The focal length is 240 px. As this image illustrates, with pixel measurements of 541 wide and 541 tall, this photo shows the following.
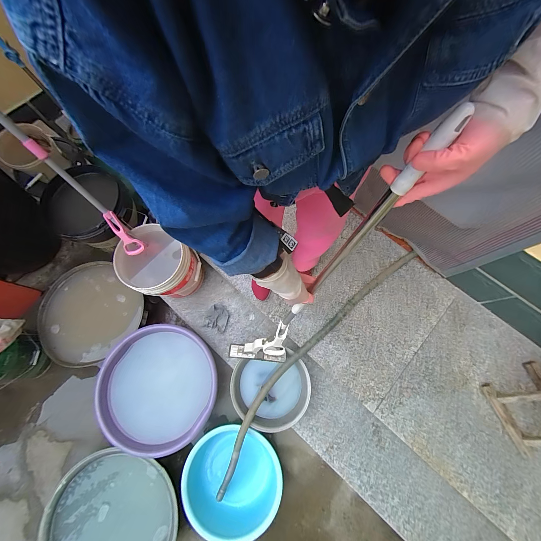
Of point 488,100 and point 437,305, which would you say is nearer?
point 488,100

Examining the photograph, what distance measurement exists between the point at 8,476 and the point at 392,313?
2123mm

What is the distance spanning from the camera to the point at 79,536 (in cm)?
104.0

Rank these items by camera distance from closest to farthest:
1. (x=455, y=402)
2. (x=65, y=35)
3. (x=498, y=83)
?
(x=65, y=35)
(x=498, y=83)
(x=455, y=402)

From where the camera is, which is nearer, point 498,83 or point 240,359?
point 498,83

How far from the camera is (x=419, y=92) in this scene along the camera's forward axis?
0.703 feet

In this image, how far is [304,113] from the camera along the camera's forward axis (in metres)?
0.196

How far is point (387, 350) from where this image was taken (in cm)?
115.7

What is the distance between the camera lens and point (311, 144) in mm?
224

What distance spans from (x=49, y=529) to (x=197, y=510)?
0.614 m

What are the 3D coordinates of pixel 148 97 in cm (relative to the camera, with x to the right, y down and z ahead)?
(-7.6, -10.8, 15.2)

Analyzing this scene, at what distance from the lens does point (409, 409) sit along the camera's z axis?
1.088 metres

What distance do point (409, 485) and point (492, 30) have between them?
5.180ft

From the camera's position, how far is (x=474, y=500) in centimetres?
99.8

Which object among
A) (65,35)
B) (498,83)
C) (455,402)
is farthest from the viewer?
(455,402)

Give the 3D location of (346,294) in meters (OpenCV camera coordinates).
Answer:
(0.379, 0.122, 1.217)

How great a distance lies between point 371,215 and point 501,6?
257 millimetres

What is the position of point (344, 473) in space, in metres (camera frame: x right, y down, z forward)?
(0.346, 0.952, 1.144)

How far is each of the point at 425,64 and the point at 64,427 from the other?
210.2 centimetres

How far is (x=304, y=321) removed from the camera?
119.9 centimetres

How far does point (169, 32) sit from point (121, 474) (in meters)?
1.577

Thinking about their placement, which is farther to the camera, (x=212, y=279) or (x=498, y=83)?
(x=212, y=279)

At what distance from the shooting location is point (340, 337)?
1175 mm
